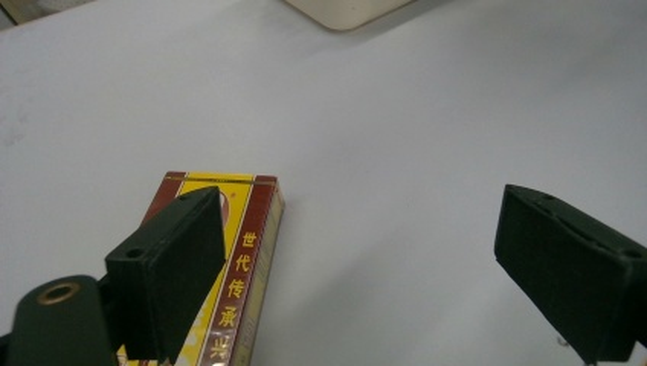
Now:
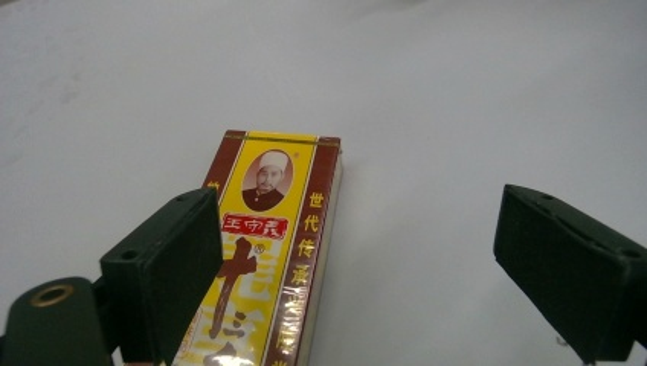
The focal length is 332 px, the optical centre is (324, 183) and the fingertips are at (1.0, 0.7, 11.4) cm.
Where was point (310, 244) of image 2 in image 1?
[240, 284]
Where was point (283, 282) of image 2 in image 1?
[210, 325]
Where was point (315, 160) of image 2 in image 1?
[250, 200]
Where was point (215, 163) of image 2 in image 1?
[153, 205]
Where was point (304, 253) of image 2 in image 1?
[233, 294]
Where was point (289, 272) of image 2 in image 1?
[217, 314]
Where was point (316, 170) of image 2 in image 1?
[251, 209]
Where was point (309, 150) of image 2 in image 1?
[245, 189]
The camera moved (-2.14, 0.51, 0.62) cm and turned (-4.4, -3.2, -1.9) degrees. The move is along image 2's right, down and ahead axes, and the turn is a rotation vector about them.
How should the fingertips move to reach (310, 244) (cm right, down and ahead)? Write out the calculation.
Match in image 1: (240, 284)
Lens distortion: small
Without the rotation = (240, 284) rotated by (4.4, 3.2, 1.9) degrees = (258, 253)
Parallax in x = 258 - 310 = -52 px
Pixels from centre = 258 - 324 = -66 px
Depth = (focal length * move right - pixels from centre * move ahead) / parallax = (332 * (-2.14) - (-66) * 0.62) / (-52) = (-710.48 - (-40.92)) / (-52) = -669.56 / (-52) = 12.9 cm
Right of the camera = (x - centre x) * depth / focal length = (310 - 324) * 12.9 / 332 = -0.5 cm
Down from the camera = (y - centre y) * depth / focal length = (244 - 183) * 12.9 / 332 = 2.4 cm
Offset = (right, down, depth) - fingertips = (-0.5, 2.4, 12.9) - (1.0, 0.7, 11.4) = (-1.5, 1.7, 1.5) cm
Would closing now pinch that exact spot? no
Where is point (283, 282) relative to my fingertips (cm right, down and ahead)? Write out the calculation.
Match in image 1: (210, 325)
Lens distortion: small
Without the rotation = (210, 325) rotated by (4.4, 3.2, 1.9) degrees = (229, 290)
Parallax in x = 229 - 283 = -54 px
Pixels from centre = 229 - 324 = -95 px
Depth = (focal length * move right - pixels from centre * move ahead) / parallax = (332 * (-2.14) - (-95) * 0.62) / (-54) = (-710.48 - (-58.9)) / (-54) = -651.58 / (-54) = 12.1 cm
Right of the camera = (x - centre x) * depth / focal length = (283 - 324) * 12.1 / 332 = -1.5 cm
Down from the camera = (y - centre y) * depth / focal length = (282 - 183) * 12.1 / 332 = 3.6 cm
Offset = (right, down, depth) - fingertips = (-1.5, 3.6, 12.1) - (1.0, 0.7, 11.4) = (-2.5, 2.9, 0.7) cm
Would closing now pinch that exact spot? no
